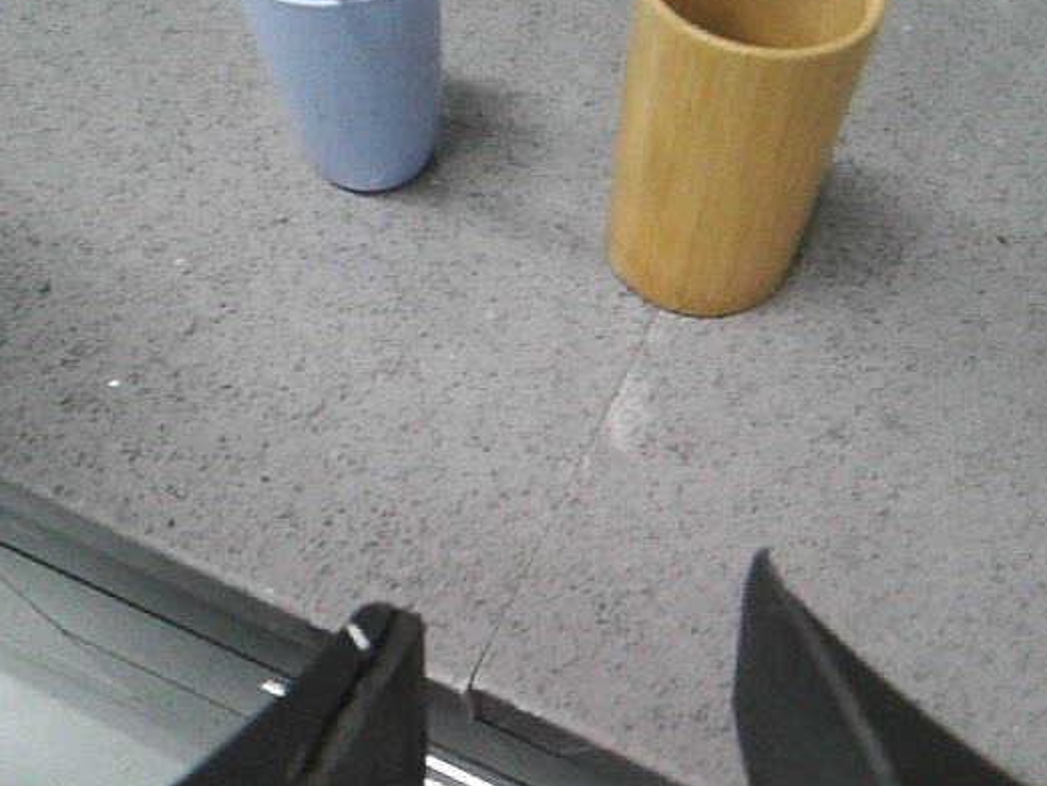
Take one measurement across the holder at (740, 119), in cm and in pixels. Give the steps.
True span ~ 7.4 cm
Opposite edges: (622, 110), (838, 135)
Span in the image = sqrt((838 - 622)**2 + (135 - 110)**2) = 217 px
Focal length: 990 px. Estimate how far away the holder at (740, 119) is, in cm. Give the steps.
Depth = focal length * true span / span in the image = 990 * 7.4 / 217 = 33.8 cm
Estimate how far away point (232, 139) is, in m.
0.46
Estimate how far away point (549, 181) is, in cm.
45.0
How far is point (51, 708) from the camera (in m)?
1.22
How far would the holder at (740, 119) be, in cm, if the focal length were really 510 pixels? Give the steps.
Depth = focal length * true span / span in the image = 510 * 7.4 / 217 = 17.4 cm
